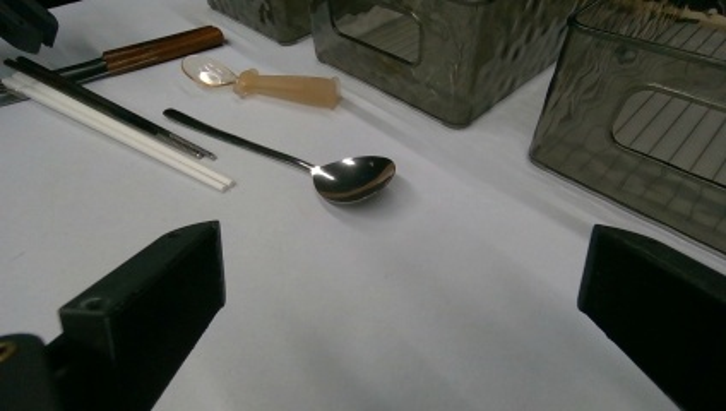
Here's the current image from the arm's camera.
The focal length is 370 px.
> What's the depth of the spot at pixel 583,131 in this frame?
7.1 in.
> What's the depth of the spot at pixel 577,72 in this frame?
6.6 in.
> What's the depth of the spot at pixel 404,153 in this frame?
8.7 in.
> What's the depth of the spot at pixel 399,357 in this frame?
5.6 in.
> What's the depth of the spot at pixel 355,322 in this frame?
6.0 in.
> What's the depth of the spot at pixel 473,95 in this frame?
8.7 in.
